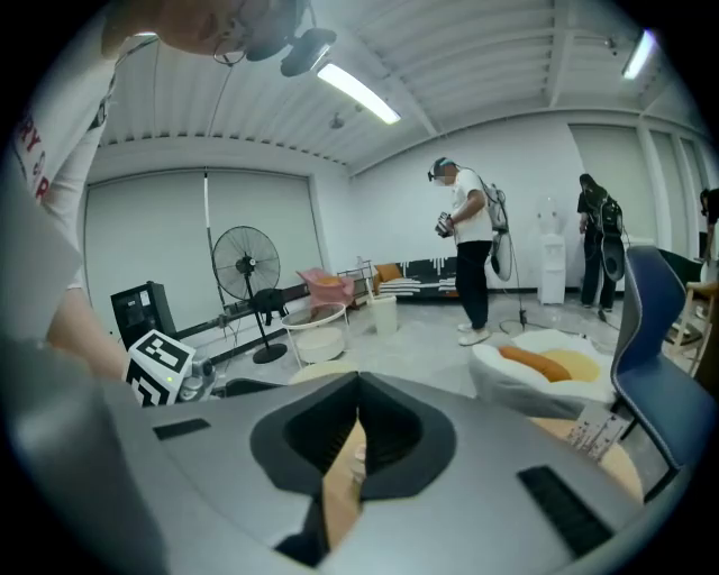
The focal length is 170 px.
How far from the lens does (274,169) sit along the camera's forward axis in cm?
225.0

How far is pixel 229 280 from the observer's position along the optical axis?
1.473 meters

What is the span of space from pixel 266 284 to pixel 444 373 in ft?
6.313

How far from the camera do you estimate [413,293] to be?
249.9cm

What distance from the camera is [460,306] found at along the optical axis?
2.182 m

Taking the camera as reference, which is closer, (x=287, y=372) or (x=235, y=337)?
(x=287, y=372)

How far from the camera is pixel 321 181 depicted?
281.2 centimetres

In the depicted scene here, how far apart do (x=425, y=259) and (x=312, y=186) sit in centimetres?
244.8

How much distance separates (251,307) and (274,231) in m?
1.229

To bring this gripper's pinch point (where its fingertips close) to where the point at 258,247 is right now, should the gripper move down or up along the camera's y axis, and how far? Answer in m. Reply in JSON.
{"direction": "up", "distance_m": 0.484}

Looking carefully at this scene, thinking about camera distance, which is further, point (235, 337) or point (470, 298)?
point (235, 337)

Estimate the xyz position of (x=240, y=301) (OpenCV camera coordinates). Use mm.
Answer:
(-1700, 201, 2099)

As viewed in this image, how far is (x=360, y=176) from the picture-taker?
327.2cm

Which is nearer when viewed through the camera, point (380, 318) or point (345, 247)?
point (380, 318)

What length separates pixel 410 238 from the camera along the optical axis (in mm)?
3024

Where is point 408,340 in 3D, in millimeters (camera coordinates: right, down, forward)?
(474, 538, 1624)

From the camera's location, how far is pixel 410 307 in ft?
8.329

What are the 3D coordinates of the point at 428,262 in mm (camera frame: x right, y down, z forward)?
(1187, -443, 2845)

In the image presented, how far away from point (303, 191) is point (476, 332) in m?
3.391

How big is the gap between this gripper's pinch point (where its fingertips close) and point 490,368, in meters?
0.691

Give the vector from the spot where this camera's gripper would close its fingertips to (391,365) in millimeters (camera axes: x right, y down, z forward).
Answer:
(255, 587, 1193)

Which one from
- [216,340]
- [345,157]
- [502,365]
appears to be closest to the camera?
[502,365]

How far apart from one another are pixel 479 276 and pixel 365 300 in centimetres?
220.0

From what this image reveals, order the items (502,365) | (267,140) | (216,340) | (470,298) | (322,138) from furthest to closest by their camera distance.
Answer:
(322,138)
(267,140)
(216,340)
(470,298)
(502,365)

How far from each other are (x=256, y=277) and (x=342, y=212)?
2202 millimetres

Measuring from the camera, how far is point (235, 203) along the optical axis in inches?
78.11

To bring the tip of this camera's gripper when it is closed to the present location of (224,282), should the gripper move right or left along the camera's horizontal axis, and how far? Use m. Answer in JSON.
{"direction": "left", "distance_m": 1.350}
